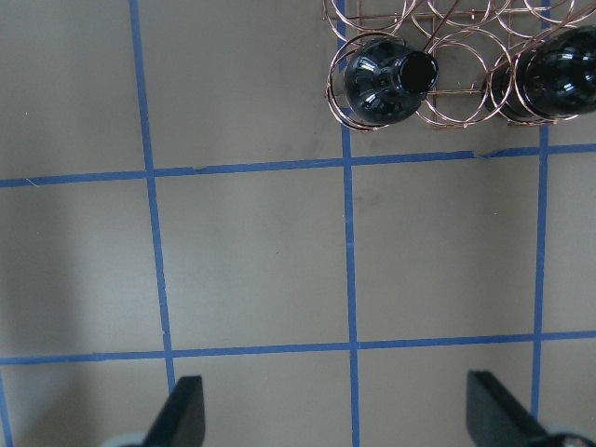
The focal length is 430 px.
- depth to the spot at [407, 143] (m): 0.53
- the spot at [204, 163] observed depth (m): 0.53
- the spot at [520, 57] compared to the spot at [369, 215], nearer: spot at [520, 57]
- estimated depth of the spot at [563, 200] (m): 0.53
